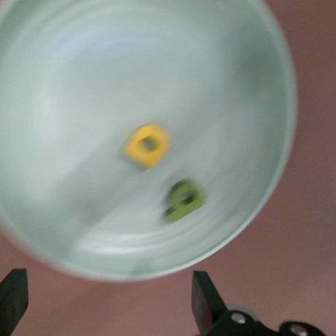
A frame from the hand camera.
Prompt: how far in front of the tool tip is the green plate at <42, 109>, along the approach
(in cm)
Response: 2.1 centimeters

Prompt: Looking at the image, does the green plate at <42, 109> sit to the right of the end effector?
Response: no

